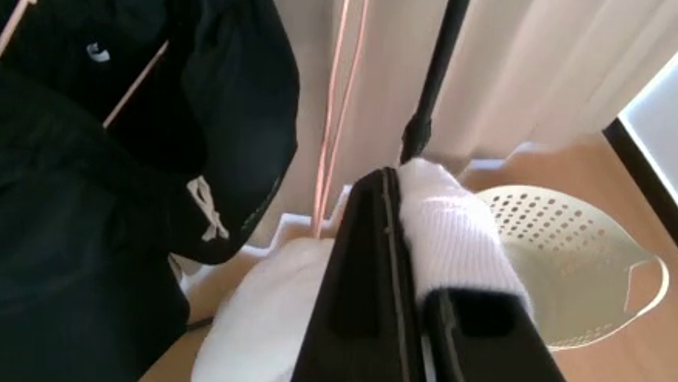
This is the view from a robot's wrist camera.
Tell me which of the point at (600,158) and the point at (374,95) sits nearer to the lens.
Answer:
the point at (374,95)
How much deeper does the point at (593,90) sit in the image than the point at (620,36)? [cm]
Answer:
roughly 20.8 cm
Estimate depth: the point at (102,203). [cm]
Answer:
roughly 39.6 cm
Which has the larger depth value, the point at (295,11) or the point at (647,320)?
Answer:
the point at (647,320)
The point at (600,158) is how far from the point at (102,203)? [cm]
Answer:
roughly 165.1 cm
